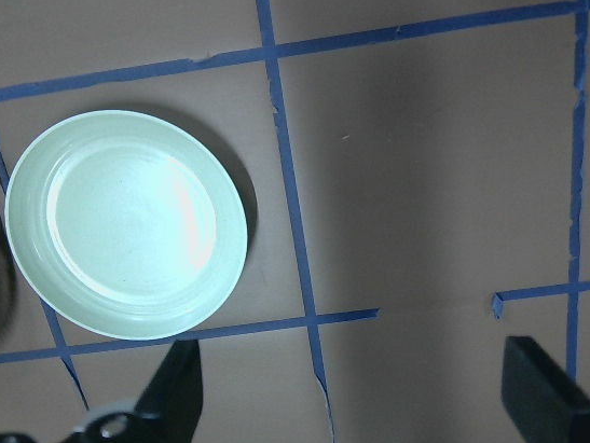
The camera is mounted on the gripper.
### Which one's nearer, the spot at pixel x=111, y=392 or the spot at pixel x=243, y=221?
the spot at pixel x=243, y=221

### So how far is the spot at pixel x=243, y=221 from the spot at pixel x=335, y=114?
115 millimetres

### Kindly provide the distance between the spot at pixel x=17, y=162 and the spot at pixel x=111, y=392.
239 millimetres

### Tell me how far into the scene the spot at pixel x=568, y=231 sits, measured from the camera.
428 millimetres

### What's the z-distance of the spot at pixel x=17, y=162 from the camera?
403 millimetres

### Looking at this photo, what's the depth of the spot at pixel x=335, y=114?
407 millimetres

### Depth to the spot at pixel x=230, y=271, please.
432 millimetres

